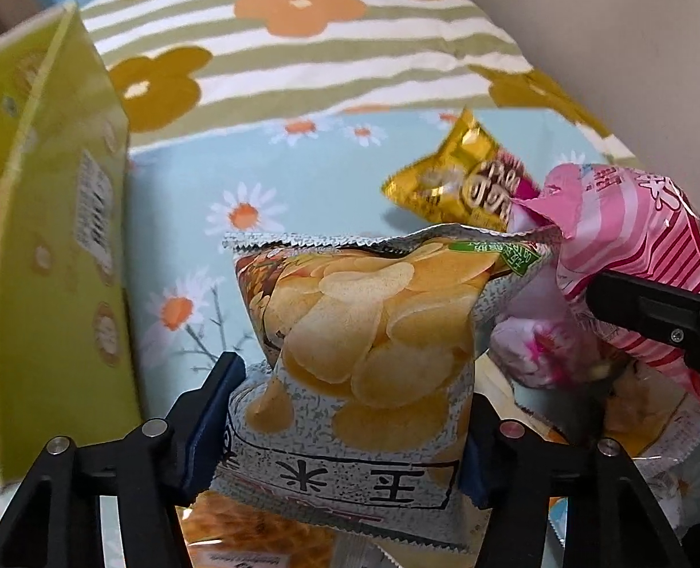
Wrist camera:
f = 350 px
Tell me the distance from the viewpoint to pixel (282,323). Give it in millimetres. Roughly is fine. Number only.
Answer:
86
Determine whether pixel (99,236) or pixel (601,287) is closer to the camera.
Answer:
pixel (601,287)
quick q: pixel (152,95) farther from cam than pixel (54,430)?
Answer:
yes
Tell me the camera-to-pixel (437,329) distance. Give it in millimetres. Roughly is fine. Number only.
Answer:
76
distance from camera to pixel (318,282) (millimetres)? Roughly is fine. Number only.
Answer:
90
